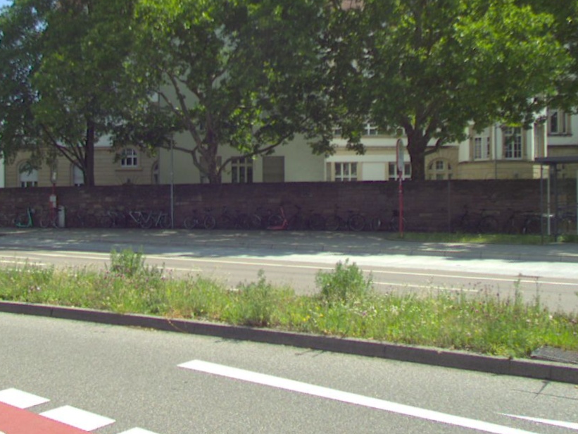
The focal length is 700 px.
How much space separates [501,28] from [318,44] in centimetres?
960

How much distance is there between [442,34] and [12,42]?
69.7ft

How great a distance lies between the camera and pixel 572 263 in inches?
739

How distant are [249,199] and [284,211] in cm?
180

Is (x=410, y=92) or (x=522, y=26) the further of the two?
(x=410, y=92)

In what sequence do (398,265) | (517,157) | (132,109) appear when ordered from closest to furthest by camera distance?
(398,265) < (132,109) < (517,157)

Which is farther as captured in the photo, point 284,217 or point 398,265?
point 284,217

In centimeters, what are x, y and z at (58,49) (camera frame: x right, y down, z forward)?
(-1014, -716, 2971)

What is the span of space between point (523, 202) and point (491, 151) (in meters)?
28.4

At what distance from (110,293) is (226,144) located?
3149 cm

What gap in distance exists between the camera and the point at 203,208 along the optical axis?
34.3 metres

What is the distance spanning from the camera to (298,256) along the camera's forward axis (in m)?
21.8

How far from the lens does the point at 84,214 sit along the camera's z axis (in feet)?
121

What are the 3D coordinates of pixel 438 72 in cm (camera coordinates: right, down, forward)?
(516, -492, 2535)

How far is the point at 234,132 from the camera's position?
40.4m

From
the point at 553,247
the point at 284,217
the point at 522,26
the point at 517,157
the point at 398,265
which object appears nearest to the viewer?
the point at 398,265

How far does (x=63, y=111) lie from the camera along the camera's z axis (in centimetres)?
2940

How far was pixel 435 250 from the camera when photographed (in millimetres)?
21272

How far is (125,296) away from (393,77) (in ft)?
68.3

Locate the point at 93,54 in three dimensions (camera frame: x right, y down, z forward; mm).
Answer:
(-8389, -6783, 29217)

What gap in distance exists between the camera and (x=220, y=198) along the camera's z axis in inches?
1337

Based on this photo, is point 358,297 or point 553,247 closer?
point 358,297

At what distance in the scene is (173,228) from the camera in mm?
34792
